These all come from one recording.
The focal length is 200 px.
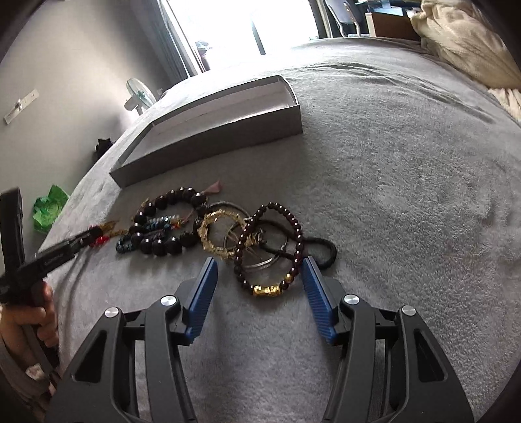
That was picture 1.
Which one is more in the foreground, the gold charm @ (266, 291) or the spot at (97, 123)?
Going with the gold charm @ (266, 291).

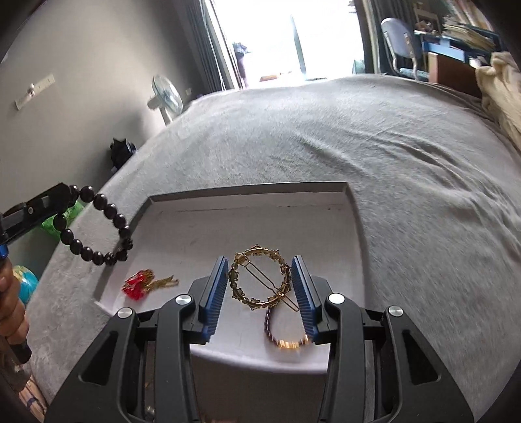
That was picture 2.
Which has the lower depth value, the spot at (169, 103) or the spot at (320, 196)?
That would be the spot at (320, 196).

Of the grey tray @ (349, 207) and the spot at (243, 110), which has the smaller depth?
The closer one is the grey tray @ (349, 207).

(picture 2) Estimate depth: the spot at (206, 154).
About 412 mm from the camera.

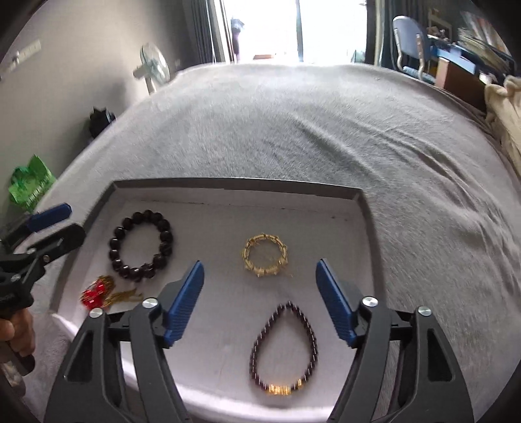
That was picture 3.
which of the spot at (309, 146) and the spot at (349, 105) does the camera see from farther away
The spot at (349, 105) is more distant.

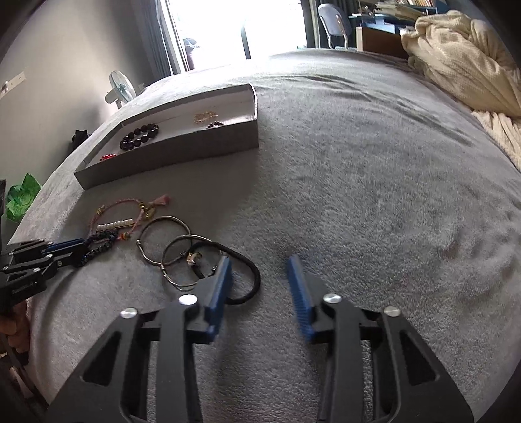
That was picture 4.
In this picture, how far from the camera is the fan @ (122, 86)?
It's roughly 1186 mm from the lens.

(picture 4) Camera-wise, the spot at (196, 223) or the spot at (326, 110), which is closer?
The spot at (196, 223) is closer to the camera.

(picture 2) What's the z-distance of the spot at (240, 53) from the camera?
Its depth is about 2014 mm.

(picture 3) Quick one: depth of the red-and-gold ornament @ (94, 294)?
It's about 137 mm away.

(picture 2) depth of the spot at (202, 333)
That's 64 mm.

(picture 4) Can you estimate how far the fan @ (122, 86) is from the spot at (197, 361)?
Best guess: 1987 mm.

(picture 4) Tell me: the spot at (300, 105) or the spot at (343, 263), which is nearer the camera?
the spot at (343, 263)

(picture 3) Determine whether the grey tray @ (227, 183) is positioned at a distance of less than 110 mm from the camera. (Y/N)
N.

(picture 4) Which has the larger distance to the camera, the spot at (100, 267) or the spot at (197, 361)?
The spot at (100, 267).

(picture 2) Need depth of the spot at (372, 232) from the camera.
Around 196 mm.

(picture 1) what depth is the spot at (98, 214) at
Somewhere near 251 mm.

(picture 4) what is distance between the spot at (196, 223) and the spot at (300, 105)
Straight line: 248 mm.

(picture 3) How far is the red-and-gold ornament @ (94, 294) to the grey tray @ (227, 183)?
~179 mm

